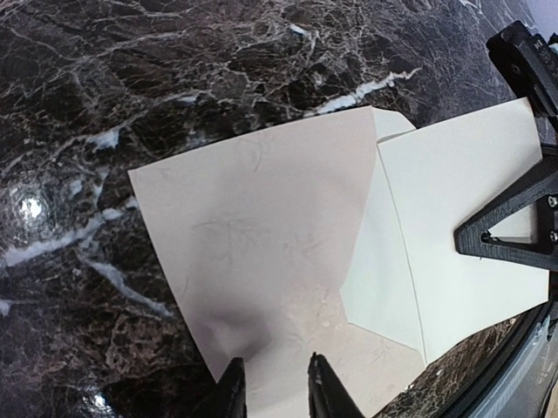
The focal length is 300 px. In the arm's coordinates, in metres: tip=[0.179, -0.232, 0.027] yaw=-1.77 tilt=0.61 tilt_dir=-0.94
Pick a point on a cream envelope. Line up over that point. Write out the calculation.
Cream envelope: at (253, 215)
Going straight down, the gripper lands at: (258, 348)
Error right in the picture ~ 0.000 m
Error up in the picture ~ 0.052 m
Picture right, in the arm's axes = (cos(yaw), sin(yaw)) = (cos(-1.77), sin(-1.77)) = (-0.198, -0.980)
Picture up, in the arm's axes = (-sin(yaw), cos(yaw)) = (0.980, -0.198)
Move = error right * picture right + error up * picture up = 0.000 * (-0.198, -0.980) + 0.052 * (0.980, -0.198) = (0.051, -0.010) m
New position = tip + move = (0.179, -0.232) + (0.051, -0.010) = (0.230, -0.242) m
Distance to move = sqrt(0.051**2 + (-0.010)**2) = 0.052 m
Lined up before the move (within 0.02 m)? 0.052 >= 0.02, so no
